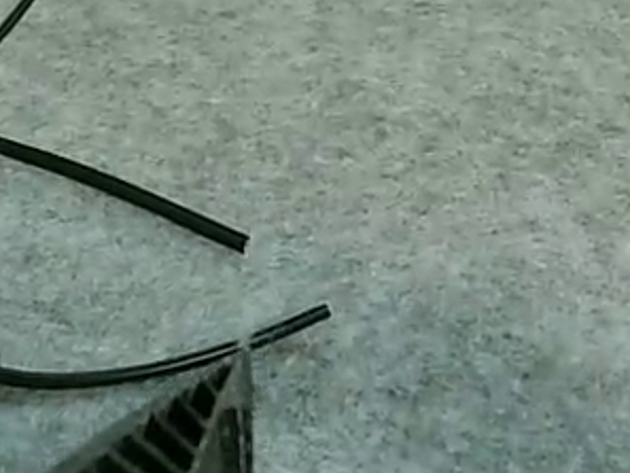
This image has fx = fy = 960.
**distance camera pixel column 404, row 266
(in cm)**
25.3 centimeters.

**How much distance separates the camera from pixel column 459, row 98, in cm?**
30.5 centimeters.

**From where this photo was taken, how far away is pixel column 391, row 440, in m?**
0.217 meters.

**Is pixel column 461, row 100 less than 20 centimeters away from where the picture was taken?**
No.

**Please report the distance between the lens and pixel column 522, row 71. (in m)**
0.320 meters.

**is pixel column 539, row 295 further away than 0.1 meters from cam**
Yes.

